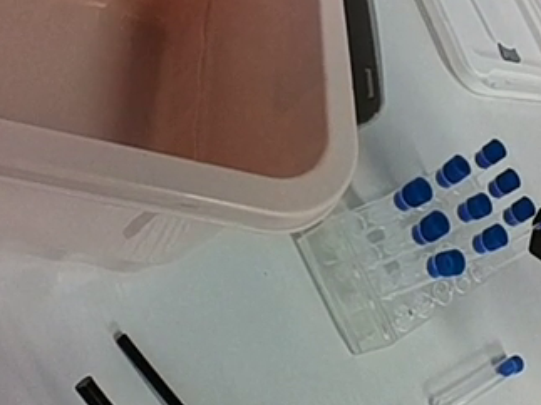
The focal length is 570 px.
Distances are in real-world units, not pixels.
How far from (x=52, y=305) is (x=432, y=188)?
19.0cm

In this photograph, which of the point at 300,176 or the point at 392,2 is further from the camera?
the point at 392,2

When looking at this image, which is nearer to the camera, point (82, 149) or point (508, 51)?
point (82, 149)

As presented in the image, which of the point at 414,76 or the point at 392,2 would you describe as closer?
the point at 414,76

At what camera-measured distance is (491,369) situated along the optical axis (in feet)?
1.178

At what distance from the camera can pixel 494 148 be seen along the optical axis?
0.311 meters

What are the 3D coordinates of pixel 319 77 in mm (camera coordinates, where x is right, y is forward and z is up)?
(16, 182, 41)

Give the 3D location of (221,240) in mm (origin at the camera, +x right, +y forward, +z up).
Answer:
(-26, 307, -20)

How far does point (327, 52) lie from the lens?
0.184 meters

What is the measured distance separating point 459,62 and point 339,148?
340 mm

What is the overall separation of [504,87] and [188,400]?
1.317 ft

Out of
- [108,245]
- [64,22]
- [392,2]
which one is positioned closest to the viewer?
[108,245]

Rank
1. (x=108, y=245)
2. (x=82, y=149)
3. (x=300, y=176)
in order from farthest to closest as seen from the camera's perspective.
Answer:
(x=108, y=245) > (x=300, y=176) > (x=82, y=149)

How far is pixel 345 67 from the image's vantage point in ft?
0.608

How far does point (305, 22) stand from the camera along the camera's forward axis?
19.9 centimetres

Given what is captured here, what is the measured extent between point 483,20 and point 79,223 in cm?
47.8

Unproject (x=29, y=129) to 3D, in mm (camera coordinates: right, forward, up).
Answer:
(-57, 127, 17)

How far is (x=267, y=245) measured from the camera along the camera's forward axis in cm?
31.9

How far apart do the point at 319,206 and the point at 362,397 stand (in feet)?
0.616

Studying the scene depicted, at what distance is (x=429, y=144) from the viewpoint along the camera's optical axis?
41.7 centimetres

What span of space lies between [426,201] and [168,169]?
0.161 metres

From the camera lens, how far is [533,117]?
509mm

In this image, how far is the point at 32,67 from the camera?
291mm
